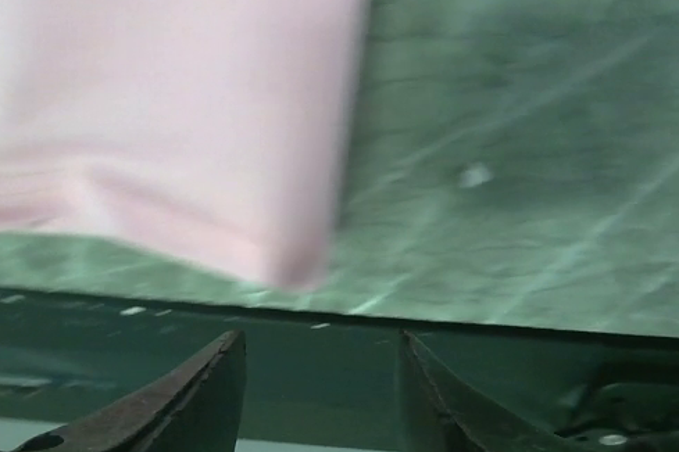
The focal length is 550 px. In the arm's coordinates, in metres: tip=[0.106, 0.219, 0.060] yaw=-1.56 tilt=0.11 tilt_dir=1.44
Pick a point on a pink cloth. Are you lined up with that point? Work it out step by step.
Pink cloth: at (149, 97)
Spot straight below the gripper: (339, 222)
Offset right in the picture ~ -0.052 m
Offset up in the picture ~ 0.045 m
Picture right, in the arm's axes = (cos(yaw), sin(yaw)) = (cos(-1.56), sin(-1.56)) = (0.011, -1.000)
Picture up, in the arm's axes = (-sin(yaw), cos(yaw)) = (1.000, 0.011)
Move = offset right * picture right + offset up * picture up = -0.052 * (0.011, -1.000) + 0.045 * (1.000, 0.011) = (0.044, 0.052) m
Target = tip + move = (0.106, 0.219) + (0.044, 0.052) = (0.150, 0.271) m
Length of the move = sqrt(0.044**2 + 0.052**2) = 0.068 m
Lined up (within 0.02 m)? 0.068 >= 0.02, so no
